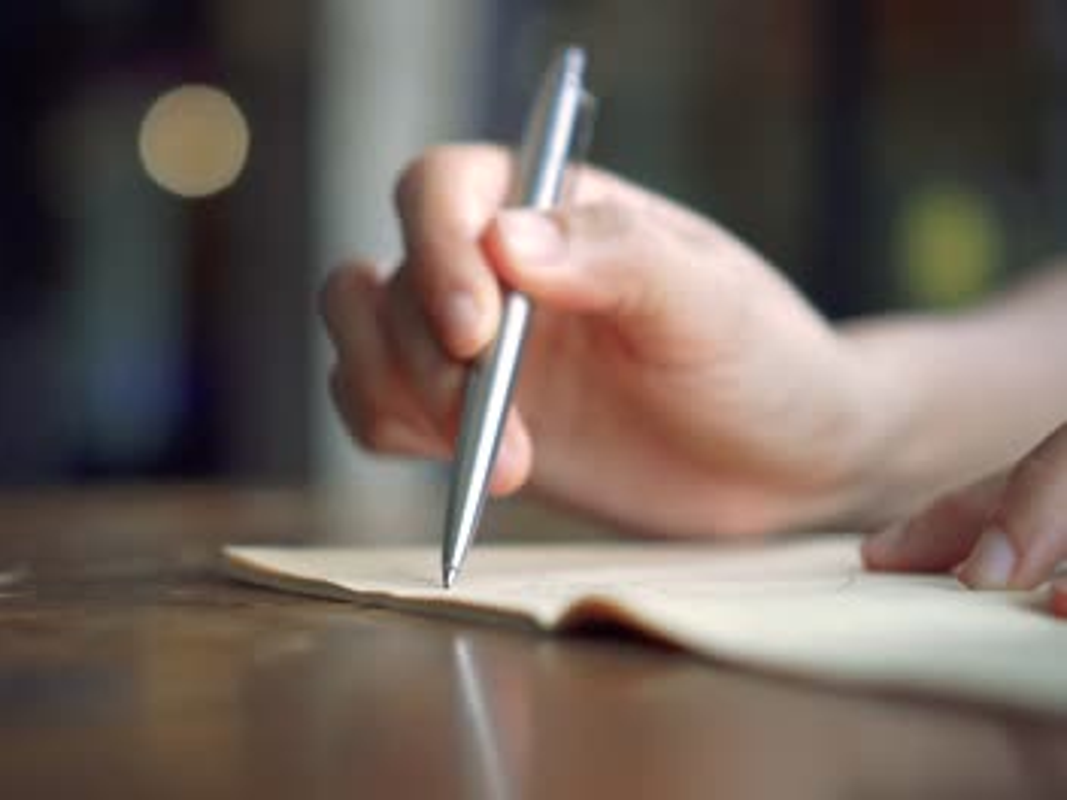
Looking at this photo, what's the depth of the silver pen located at column 516, row 310, in inches? No need to be exact. Number only.
24
Could you work out the distance between the pen clip located at column 580, row 143 and the silver pen located at column 516, row 310, in inches? No need to be exact. Number only.
3
i need the depth for the pen clip located at column 580, row 143
Answer in inches. No need to be exact. Number only.
26
Estimate the distance from the camera to pixel column 747, row 325. Answer in inches. No need to be exact. Number only.
28
Please compute the straight-line distance between pixel column 926, row 462 and pixel column 747, row 325. Answer in inches. No need to be exact. Number only.
6
